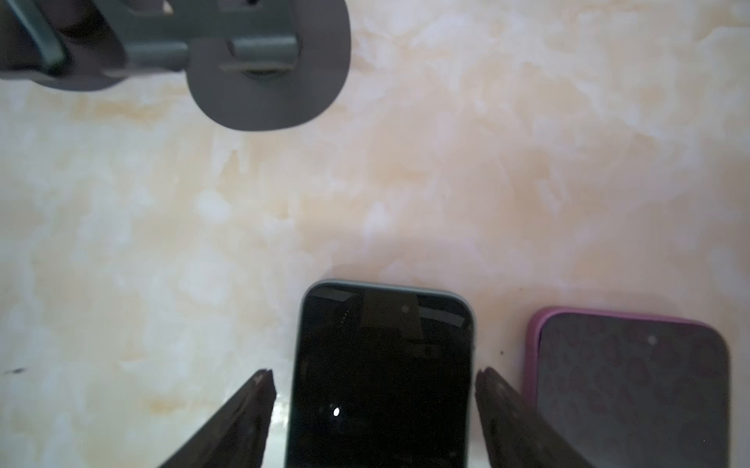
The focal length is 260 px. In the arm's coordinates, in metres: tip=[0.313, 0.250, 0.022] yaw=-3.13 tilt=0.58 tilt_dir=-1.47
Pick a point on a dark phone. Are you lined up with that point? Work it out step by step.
Dark phone: pixel (381, 365)
Spot straight below the gripper: (371, 373)
Error right in the picture ~ 0.004 m
Error up in the picture ~ 0.003 m
Picture right, in the arm's axes = (cos(yaw), sin(yaw)) = (cos(-3.13), sin(-3.13)) = (-1.000, -0.012)
Picture up, in the arm's axes = (-sin(yaw), cos(yaw)) = (0.012, -1.000)
Move = error right * picture right + error up * picture up = 0.004 * (-1.000, -0.012) + 0.003 * (0.012, -1.000) = (-0.004, -0.003) m
Goal = tip + move = (0.313, 0.250) + (-0.004, -0.003) = (0.309, 0.247) m
Length of the move = sqrt((-0.004)**2 + (-0.003)**2) = 0.005 m
Lined up (within 0.02 m)? 0.005 < 0.02, so yes
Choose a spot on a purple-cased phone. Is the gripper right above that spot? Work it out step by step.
Purple-cased phone: pixel (629, 384)
Spot straight below the gripper: (371, 373)
Error right in the picture ~ 0.097 m
Error up in the picture ~ -0.002 m
Picture right, in the arm's axes = (cos(yaw), sin(yaw)) = (cos(-3.13), sin(-3.13)) = (-1.000, -0.012)
Picture up, in the arm's axes = (-sin(yaw), cos(yaw)) = (0.012, -1.000)
Move = error right * picture right + error up * picture up = 0.097 * (-1.000, -0.012) + (-0.002) * (0.012, -1.000) = (-0.097, 0.001) m
Goal = tip + move = (0.313, 0.250) + (-0.097, 0.001) = (0.216, 0.251) m
Length of the move = sqrt((-0.097)**2 + 0.001**2) = 0.097 m
Lined up (within 0.02 m)? 0.097 >= 0.02, so no
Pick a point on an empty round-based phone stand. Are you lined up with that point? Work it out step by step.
Empty round-based phone stand: pixel (267, 80)
Spot straight below the gripper: (371, 373)
Error right in the picture ~ -0.050 m
Error up in the picture ~ 0.123 m
Picture right, in the arm's axes = (cos(yaw), sin(yaw)) = (cos(-3.13), sin(-3.13)) = (-1.000, -0.012)
Picture up, in the arm's axes = (-sin(yaw), cos(yaw)) = (0.012, -1.000)
Move = error right * picture right + error up * picture up = -0.050 * (-1.000, -0.012) + 0.123 * (0.012, -1.000) = (0.051, -0.122) m
Goal = tip + move = (0.313, 0.250) + (0.051, -0.122) = (0.364, 0.128) m
Length of the move = sqrt(0.051**2 + (-0.122)**2) = 0.132 m
Lined up (within 0.02 m)? 0.132 >= 0.02, so no
